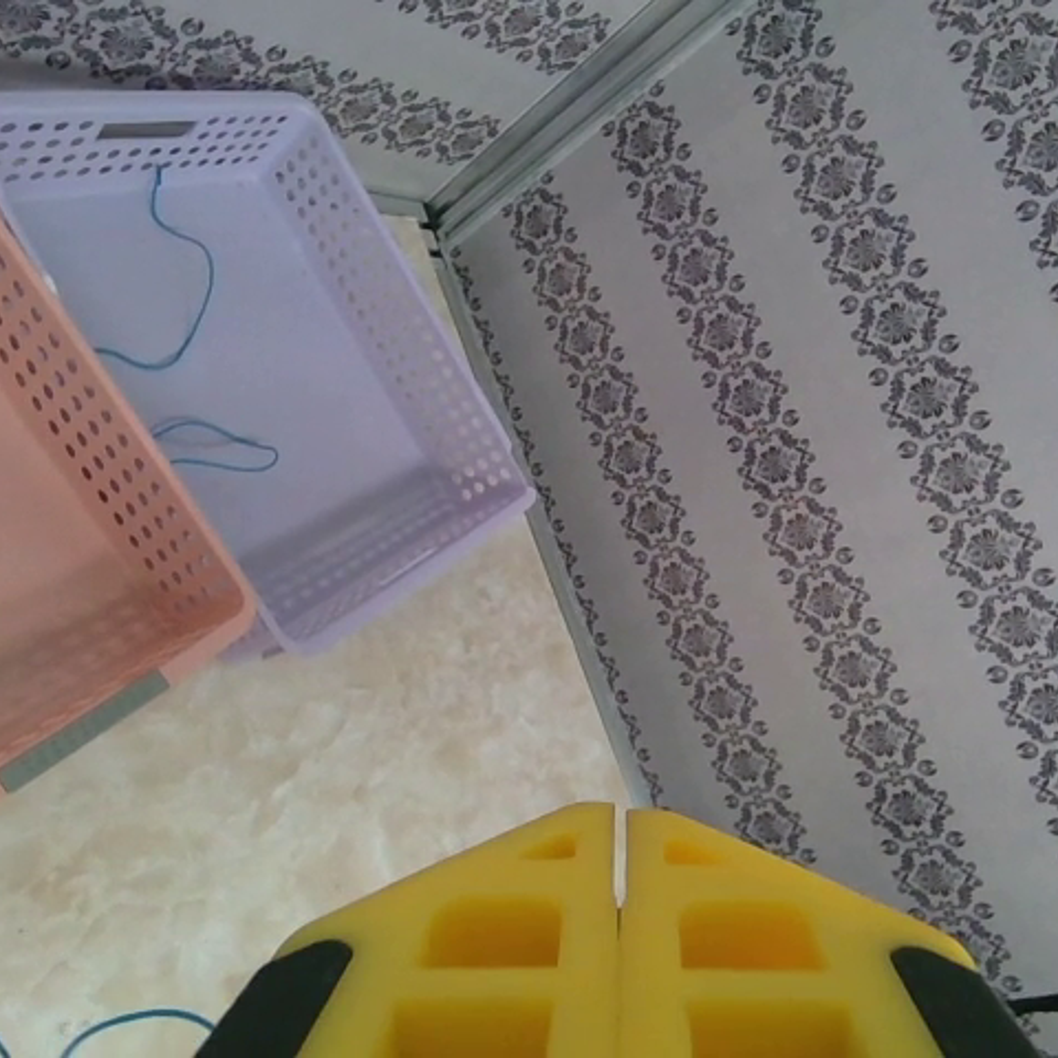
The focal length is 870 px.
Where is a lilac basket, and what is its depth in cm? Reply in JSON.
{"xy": [322, 353], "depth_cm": 65.5}
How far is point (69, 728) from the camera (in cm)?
38.0
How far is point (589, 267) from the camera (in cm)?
79.0
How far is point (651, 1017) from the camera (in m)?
0.057
